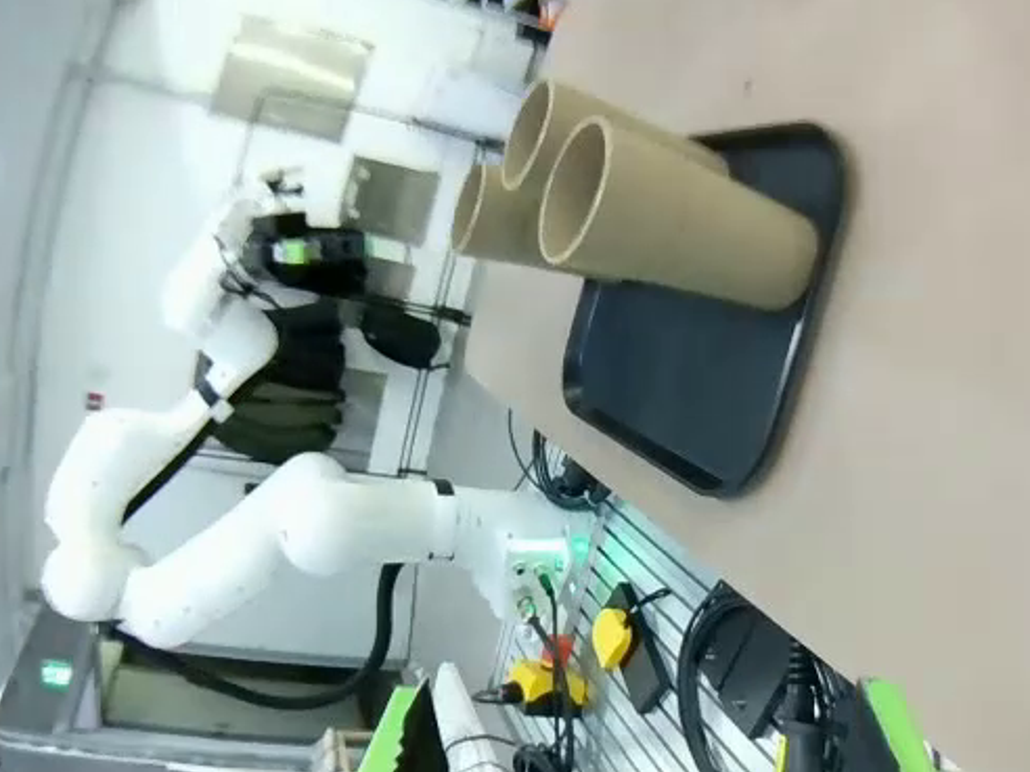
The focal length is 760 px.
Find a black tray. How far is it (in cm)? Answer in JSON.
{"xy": [679, 373], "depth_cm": 58.1}
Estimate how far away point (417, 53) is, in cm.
357.1
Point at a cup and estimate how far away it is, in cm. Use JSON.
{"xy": [633, 210], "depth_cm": 38.1}
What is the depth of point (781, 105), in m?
0.506
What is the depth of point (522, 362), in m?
0.898
